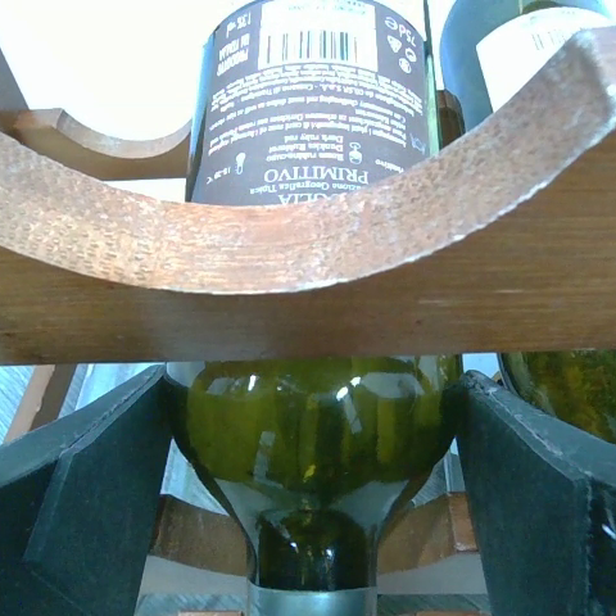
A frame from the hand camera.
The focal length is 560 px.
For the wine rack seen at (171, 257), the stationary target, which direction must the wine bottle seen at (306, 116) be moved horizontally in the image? Left.
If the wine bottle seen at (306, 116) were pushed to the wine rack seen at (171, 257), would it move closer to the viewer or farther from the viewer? Closer.
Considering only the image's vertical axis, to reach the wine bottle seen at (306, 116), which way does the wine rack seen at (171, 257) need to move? Up.
